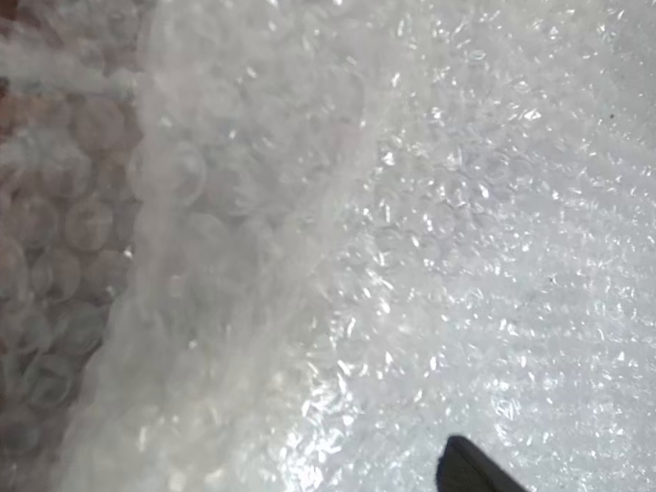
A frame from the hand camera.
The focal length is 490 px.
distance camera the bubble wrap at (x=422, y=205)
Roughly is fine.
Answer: Looking through the camera, the bubble wrap at (x=422, y=205) is about 16cm away.
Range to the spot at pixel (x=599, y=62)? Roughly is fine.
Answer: The range from the camera to the spot at pixel (x=599, y=62) is 21cm.
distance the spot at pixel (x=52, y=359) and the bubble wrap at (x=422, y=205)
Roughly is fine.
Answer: As the crow flies, the spot at pixel (x=52, y=359) to the bubble wrap at (x=422, y=205) is 11cm.
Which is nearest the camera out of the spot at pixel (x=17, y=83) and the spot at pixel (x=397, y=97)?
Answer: Depth-wise, of the spot at pixel (x=17, y=83) and the spot at pixel (x=397, y=97), the nearer is the spot at pixel (x=17, y=83).
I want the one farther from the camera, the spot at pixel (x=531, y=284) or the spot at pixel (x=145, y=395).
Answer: Checking the spot at pixel (x=531, y=284) against the spot at pixel (x=145, y=395), the farther from the camera turns out to be the spot at pixel (x=531, y=284).
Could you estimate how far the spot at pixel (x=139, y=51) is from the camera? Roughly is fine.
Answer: In this image, the depth of the spot at pixel (x=139, y=51) is roughly 9cm.
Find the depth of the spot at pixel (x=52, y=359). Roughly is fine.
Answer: From the look of it, the spot at pixel (x=52, y=359) is 9cm from the camera.
